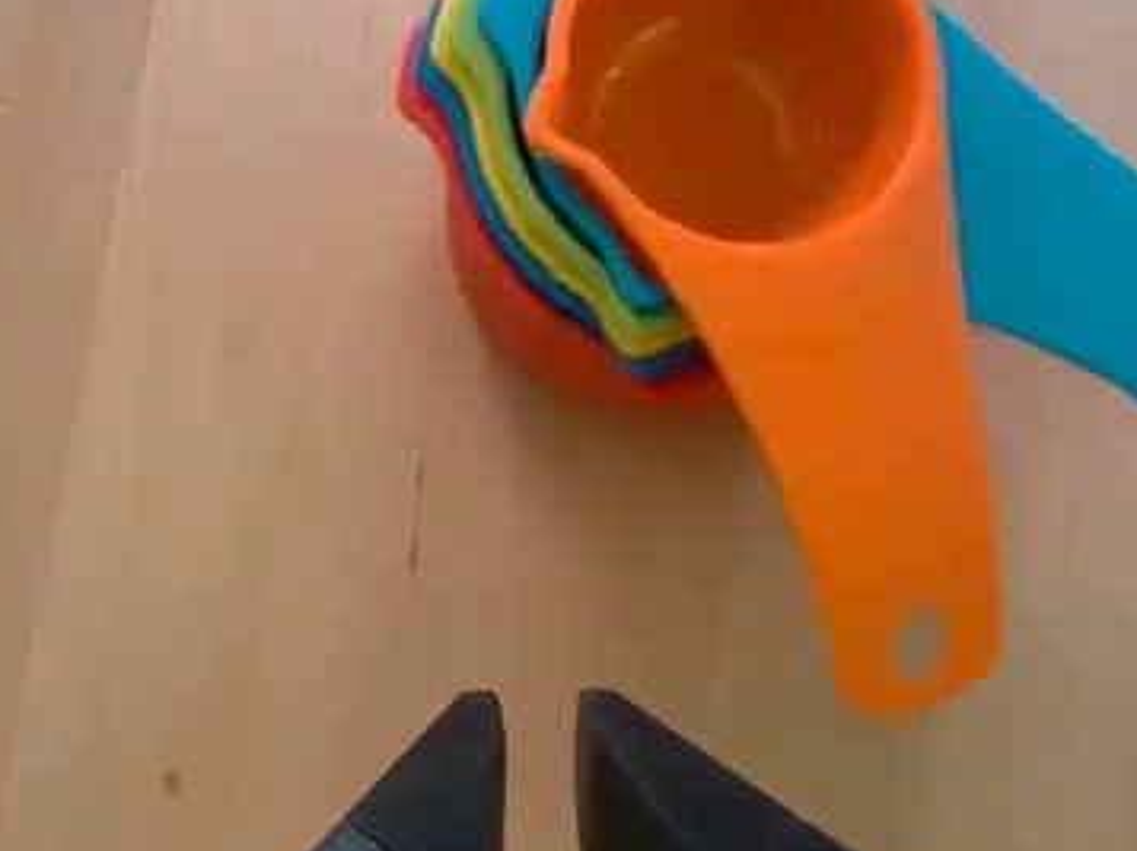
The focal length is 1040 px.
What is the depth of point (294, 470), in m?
0.214
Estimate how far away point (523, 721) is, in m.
0.211
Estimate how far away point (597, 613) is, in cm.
21.4
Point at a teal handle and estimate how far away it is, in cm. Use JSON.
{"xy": [1094, 240], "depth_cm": 16.1}
